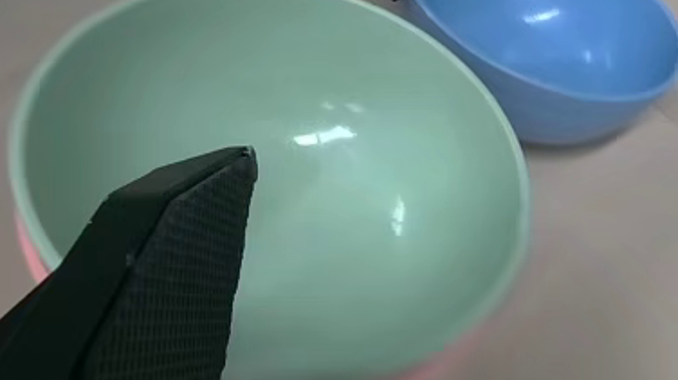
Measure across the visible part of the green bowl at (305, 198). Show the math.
True span ≈ 13.8 cm
Opposite edges: (67, 37), (483, 318)
Apparent span = √((483 − 67)² + (318 − 37)²) = 502 px
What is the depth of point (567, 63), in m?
0.361
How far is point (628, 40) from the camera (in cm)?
36.3
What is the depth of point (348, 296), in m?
0.228
